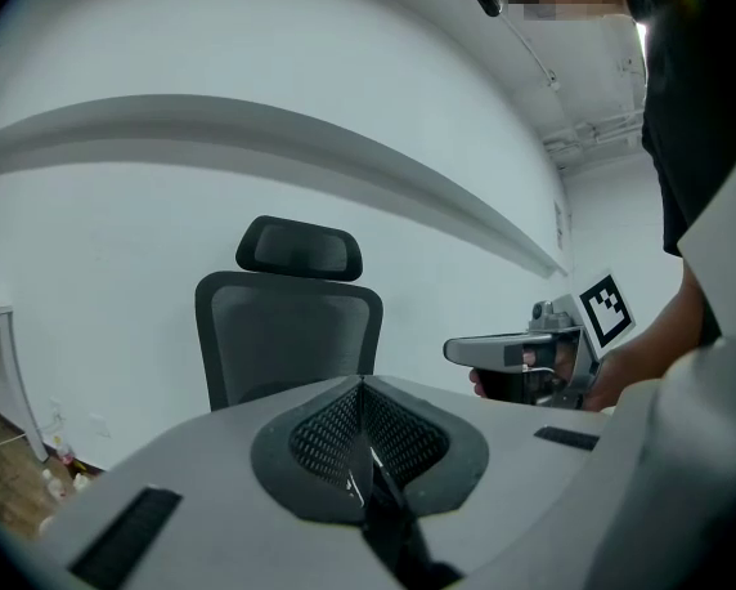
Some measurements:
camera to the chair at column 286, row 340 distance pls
47.9 centimeters

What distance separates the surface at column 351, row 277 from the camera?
57.7 centimeters

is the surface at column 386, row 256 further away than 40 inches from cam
no

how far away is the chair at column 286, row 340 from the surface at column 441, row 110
108.0 centimeters

